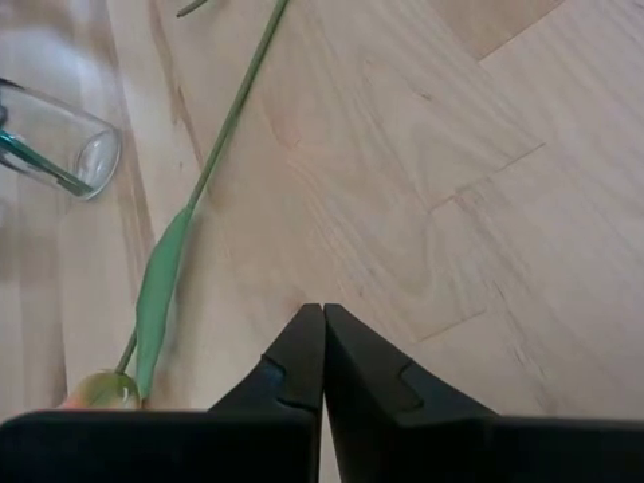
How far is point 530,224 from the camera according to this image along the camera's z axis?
0.529 ft

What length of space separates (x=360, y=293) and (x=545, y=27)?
0.420ft

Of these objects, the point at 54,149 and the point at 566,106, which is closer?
the point at 566,106

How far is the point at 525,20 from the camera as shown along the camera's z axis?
18.3cm

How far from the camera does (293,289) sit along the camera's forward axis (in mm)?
201

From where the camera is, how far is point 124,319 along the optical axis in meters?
0.248

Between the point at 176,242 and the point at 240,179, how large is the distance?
0.160ft

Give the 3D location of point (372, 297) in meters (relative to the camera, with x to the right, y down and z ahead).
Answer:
(0.020, 0.023, 0.182)

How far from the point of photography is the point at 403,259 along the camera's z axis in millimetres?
180

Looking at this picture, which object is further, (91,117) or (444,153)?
(91,117)

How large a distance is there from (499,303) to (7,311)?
1.122ft

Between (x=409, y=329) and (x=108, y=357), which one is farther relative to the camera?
(x=108, y=357)

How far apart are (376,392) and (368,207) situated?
0.439ft

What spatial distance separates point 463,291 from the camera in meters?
0.166

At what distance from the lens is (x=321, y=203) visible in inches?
8.09

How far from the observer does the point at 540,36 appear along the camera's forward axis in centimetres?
17.8

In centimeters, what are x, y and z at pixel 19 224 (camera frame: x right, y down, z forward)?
(-25.2, -1.4, 33.8)

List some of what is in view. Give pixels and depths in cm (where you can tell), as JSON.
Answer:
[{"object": "leaf", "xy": [168, 269], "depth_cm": 22.3}, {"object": "clear vase", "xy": [54, 141]}]
